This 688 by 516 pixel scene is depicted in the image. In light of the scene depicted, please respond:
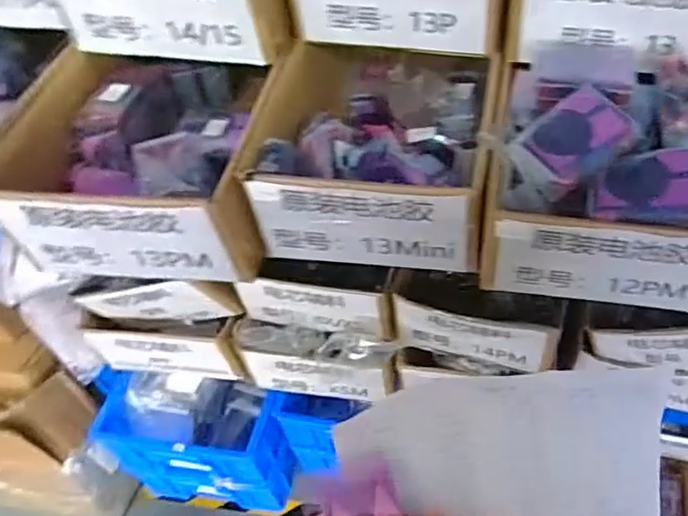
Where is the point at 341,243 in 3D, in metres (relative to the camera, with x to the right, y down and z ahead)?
(0.002, -0.013, 0.608)

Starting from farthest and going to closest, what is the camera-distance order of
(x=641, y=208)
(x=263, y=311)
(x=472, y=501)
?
(x=263, y=311) → (x=641, y=208) → (x=472, y=501)

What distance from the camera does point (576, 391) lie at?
374 mm

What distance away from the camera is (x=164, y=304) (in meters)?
0.917

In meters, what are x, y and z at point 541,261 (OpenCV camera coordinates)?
(0.183, 0.003, 0.537)

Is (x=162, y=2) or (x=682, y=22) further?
(x=162, y=2)

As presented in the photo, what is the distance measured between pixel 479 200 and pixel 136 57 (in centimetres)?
44.9

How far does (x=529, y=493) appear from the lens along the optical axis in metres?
0.373

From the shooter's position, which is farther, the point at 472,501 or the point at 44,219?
the point at 44,219

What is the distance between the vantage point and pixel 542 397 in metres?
0.369

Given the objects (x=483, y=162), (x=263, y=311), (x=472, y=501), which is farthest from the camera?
(x=263, y=311)

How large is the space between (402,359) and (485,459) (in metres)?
0.492

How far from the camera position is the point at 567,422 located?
0.376 meters

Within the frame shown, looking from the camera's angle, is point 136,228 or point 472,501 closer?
point 472,501

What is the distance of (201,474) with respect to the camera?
1201 mm

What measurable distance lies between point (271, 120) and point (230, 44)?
0.105 metres

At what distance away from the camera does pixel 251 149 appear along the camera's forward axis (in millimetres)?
603

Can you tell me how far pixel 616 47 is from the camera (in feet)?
1.944

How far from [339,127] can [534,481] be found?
39.9 centimetres

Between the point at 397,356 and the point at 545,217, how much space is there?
40.6cm

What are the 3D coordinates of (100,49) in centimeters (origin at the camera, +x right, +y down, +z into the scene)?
(-24.7, -21.9, 72.6)

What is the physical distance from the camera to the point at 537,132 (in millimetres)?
539

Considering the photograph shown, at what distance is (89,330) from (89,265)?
1.190 feet
